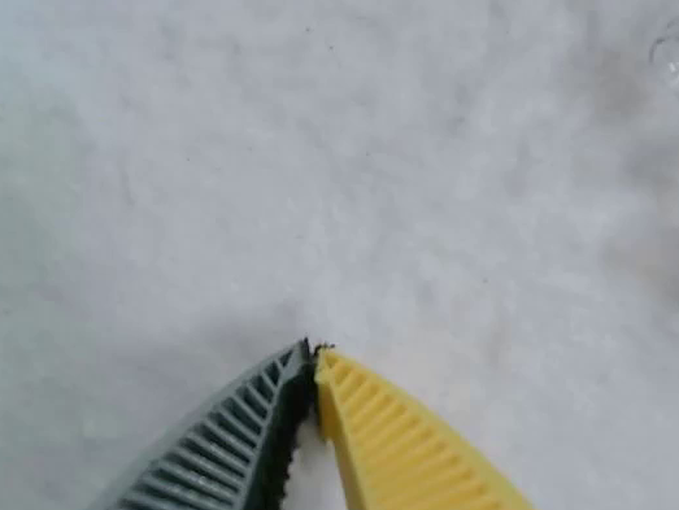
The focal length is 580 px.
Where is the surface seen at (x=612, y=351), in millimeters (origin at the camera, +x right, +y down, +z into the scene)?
(61, 22, 131)

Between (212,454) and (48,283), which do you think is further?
(48,283)

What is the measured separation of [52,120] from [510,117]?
0.122 metres

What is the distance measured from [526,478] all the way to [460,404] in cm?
2.1

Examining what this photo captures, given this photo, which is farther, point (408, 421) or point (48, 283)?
point (48, 283)

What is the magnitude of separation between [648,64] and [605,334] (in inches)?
2.56

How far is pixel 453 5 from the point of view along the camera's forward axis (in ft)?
0.491

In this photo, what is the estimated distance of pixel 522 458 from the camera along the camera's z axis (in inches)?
5.12

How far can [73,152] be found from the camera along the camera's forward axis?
161 mm

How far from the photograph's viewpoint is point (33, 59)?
16.8cm

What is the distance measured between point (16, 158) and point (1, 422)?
2.77 inches

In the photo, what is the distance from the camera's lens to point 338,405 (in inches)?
4.25

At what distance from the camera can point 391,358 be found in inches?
5.45

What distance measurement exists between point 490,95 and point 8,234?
0.432 ft

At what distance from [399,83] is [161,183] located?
67 mm

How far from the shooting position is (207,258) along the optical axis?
150 mm

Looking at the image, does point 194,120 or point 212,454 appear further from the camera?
point 194,120

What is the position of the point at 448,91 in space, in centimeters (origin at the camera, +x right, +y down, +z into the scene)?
(2.7, -4.1, 14.6)

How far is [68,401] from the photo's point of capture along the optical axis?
15.0 centimetres

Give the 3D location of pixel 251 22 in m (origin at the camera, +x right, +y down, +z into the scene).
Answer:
(-0.024, -0.062, 0.158)

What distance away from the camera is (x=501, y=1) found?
0.148 m
